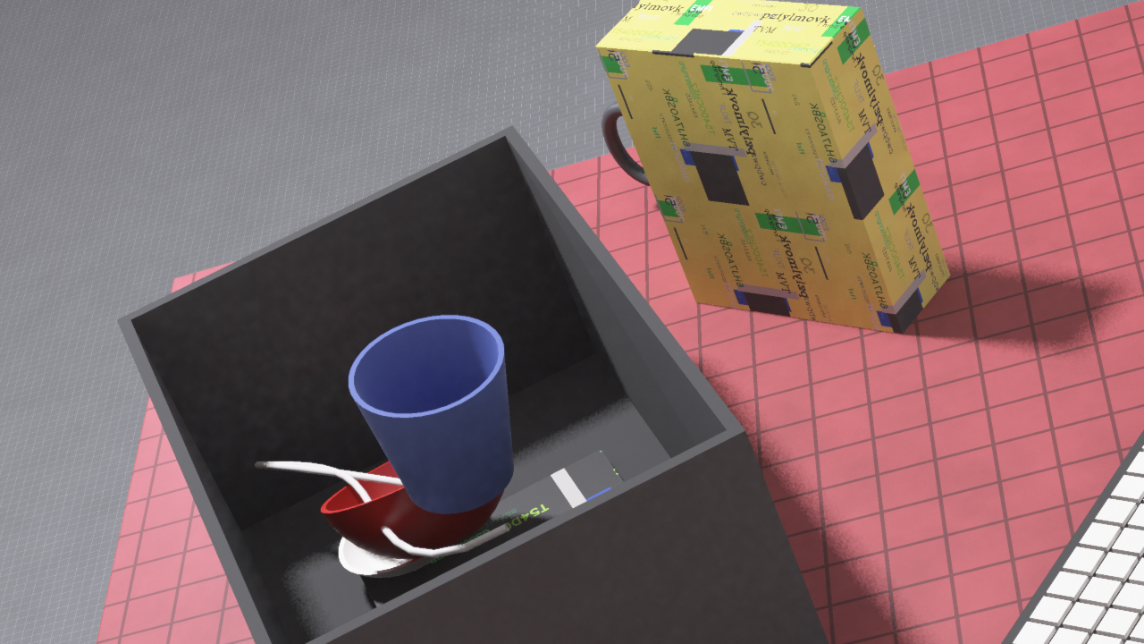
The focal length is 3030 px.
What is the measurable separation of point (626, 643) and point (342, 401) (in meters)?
0.380

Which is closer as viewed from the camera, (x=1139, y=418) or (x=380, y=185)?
(x=1139, y=418)

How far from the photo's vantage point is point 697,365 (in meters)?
1.844

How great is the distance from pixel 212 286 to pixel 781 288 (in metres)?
0.343

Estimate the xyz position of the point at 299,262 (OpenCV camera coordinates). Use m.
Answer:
(-0.161, -0.035, 1.790)

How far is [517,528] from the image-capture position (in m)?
1.752

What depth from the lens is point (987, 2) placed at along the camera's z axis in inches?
134.35

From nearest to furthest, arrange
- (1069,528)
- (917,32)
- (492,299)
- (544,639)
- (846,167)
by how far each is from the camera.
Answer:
(544,639) < (1069,528) < (846,167) < (492,299) < (917,32)

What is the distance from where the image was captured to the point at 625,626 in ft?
4.972

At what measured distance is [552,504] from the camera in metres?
1.758

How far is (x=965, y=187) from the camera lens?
6.232ft

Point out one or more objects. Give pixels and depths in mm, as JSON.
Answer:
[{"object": "cup", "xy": [452, 437], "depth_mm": 1575}]

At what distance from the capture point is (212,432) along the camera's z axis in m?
1.823

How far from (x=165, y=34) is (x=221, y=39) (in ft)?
0.357

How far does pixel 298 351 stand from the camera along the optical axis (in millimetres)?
1817

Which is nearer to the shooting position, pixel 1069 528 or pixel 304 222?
pixel 1069 528

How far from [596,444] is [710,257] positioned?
0.142 metres

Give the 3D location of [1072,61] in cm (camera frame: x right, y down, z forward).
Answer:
(32.6, -17.0, 197.4)
